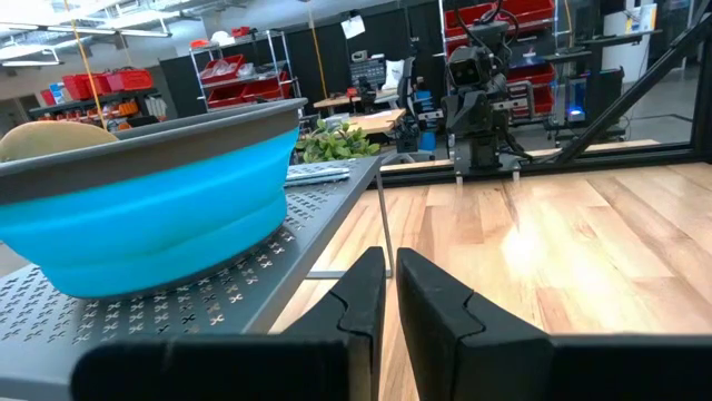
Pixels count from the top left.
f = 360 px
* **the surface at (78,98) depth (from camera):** 2.646 metres
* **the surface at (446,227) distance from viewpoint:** 0.561 metres
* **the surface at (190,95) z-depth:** 5.161 metres
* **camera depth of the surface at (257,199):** 0.203 metres
